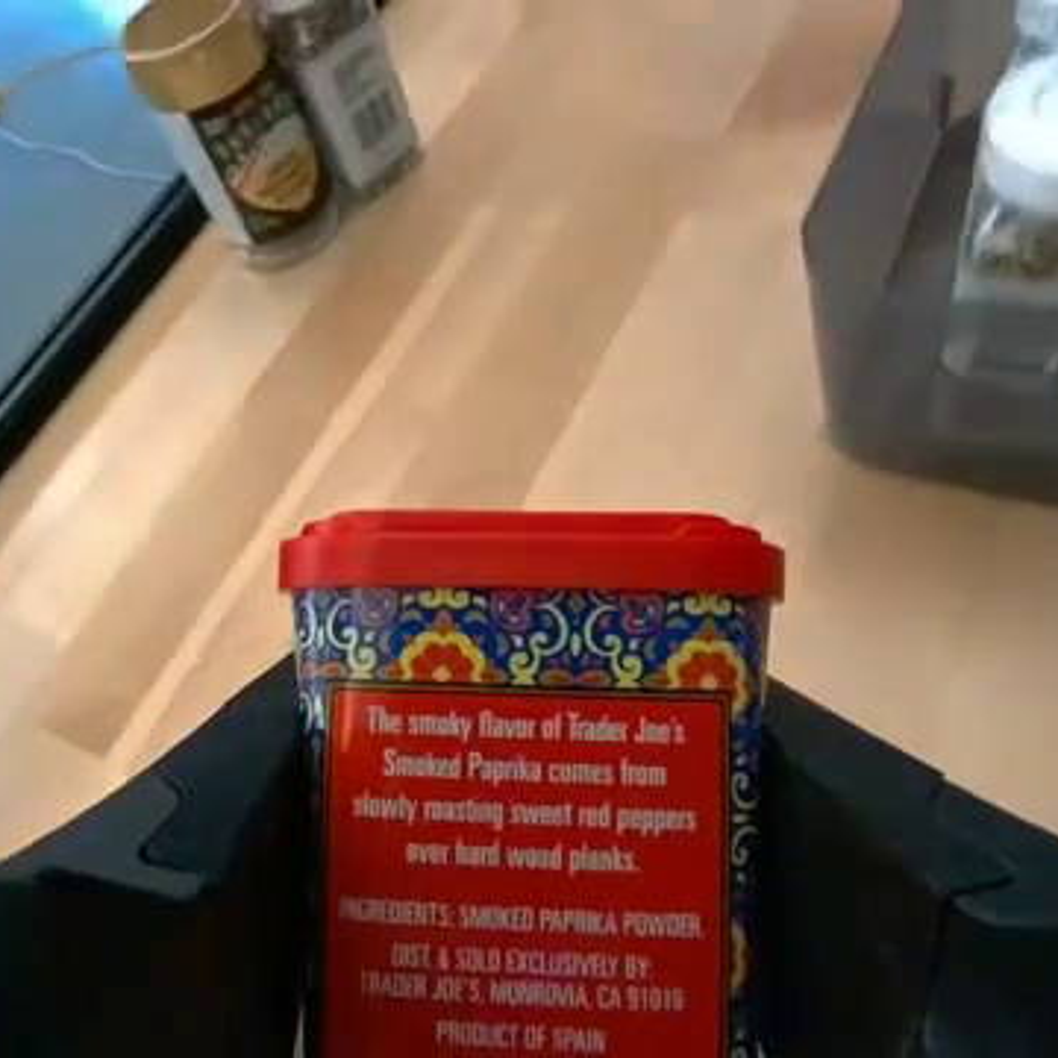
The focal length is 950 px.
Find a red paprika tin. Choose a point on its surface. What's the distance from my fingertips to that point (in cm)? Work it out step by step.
Where the fingertips would meet: at (481, 705), depth ≈ 11.0 cm
Red paprika tin: at (530, 780), depth ≈ 7.8 cm
Forward = object depth − fingertip depth = 7.8 − 11.0 = -3.2 cm
Right of the fingertips ≈ 0.1 cm
Down from the fingertips ≈ 0.1 cm
Total distance = √(forward² + right² + down²) = √((-3.2)² + 0.1² + 0.1²) = 3.2 cm
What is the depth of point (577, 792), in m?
0.078
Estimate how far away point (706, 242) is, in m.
0.379
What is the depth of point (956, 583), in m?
0.272
